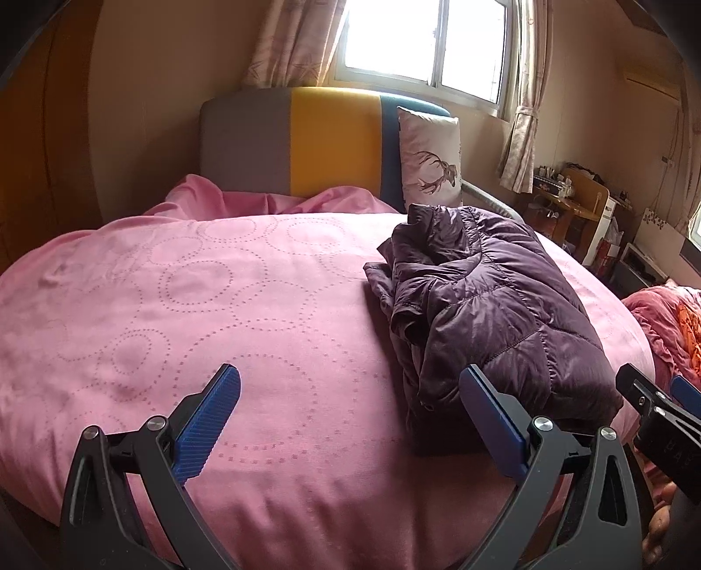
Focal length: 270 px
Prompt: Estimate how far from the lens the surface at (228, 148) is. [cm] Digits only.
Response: 86.9

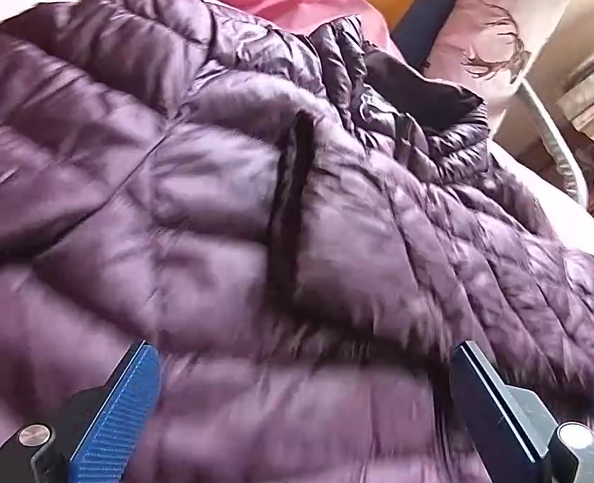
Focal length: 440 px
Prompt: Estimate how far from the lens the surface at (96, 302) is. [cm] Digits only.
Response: 13.2

